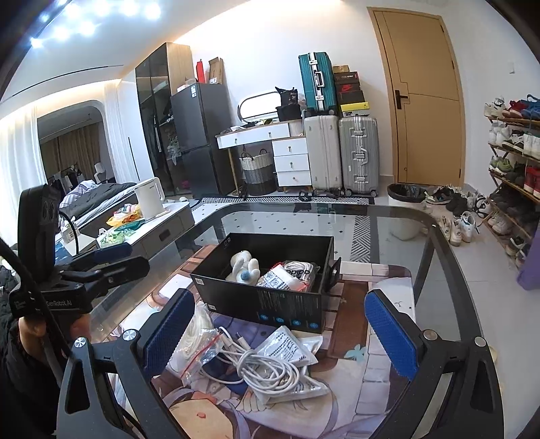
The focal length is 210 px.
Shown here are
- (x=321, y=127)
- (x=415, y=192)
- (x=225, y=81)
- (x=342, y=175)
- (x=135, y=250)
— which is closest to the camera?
(x=135, y=250)

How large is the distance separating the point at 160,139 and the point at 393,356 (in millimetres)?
3270

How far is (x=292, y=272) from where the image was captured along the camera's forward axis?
1.016 feet

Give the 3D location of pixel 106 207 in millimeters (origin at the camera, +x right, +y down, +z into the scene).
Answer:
(-1573, -240, 1365)

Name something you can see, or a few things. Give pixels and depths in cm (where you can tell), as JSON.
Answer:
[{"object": "white kettle", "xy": [150, 199], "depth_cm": 104.5}, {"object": "glass table", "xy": [439, 270]}, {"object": "black box", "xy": [287, 304], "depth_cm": 22.4}, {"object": "white plush toy", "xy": [245, 267], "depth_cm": 28.9}]

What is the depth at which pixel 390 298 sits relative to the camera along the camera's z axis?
26.3 cm

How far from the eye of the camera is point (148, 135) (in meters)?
2.401

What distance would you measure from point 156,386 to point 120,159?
398.7cm

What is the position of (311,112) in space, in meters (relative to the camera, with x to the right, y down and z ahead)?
(0.286, -1.124, 1.666)

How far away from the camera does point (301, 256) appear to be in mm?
328

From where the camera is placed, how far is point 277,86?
1934 mm

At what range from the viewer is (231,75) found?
201.9cm

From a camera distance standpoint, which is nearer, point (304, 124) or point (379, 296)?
point (379, 296)

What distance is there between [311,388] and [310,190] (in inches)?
79.81

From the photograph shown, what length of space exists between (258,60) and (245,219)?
2.375m

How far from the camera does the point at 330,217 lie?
576 millimetres

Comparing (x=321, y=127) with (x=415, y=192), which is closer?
(x=415, y=192)

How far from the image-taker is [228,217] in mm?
641
